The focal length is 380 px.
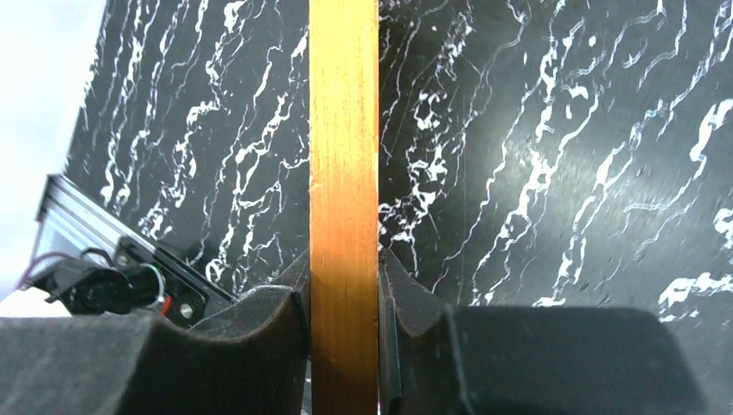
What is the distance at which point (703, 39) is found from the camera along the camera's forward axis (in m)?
0.32

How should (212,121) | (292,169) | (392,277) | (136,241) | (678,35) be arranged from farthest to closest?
(136,241), (212,121), (292,169), (678,35), (392,277)

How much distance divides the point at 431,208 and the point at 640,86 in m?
0.22

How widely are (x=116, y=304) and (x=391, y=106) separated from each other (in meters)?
0.43

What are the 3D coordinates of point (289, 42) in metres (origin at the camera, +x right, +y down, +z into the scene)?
(-0.100, -0.215, 0.476)

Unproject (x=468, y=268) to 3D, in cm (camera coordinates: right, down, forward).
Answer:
(10.8, 6.1, 40.1)

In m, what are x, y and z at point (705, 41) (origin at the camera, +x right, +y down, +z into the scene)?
(0.292, -0.146, 0.321)

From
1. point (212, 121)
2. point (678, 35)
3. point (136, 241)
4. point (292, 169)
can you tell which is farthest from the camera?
point (136, 241)

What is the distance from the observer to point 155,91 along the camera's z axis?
566mm

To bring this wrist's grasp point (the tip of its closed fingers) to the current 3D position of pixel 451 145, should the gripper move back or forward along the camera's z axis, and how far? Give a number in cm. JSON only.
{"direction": "forward", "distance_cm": 25.5}

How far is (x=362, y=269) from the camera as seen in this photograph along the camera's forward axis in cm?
11.8

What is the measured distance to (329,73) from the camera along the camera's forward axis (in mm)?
112

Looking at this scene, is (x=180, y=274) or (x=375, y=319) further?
(x=180, y=274)

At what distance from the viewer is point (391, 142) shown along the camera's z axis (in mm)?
429

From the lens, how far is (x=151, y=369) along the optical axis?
3.6 cm

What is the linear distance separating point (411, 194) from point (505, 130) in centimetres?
11.9

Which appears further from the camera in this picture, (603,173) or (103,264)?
(103,264)

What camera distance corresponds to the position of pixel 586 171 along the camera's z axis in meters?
0.36

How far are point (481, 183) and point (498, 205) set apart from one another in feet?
0.09

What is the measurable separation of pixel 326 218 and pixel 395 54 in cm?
35.9

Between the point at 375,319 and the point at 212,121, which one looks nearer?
the point at 375,319

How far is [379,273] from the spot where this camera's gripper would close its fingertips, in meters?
0.04

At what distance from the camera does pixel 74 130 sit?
2.101ft

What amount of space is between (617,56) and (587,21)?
0.04 metres

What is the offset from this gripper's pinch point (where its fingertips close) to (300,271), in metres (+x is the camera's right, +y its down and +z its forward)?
(-0.012, 0.000, -0.037)

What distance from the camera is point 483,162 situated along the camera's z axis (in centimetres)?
39.2

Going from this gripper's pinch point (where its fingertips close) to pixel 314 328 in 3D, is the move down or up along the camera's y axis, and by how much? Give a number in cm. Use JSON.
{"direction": "down", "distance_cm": 2.0}
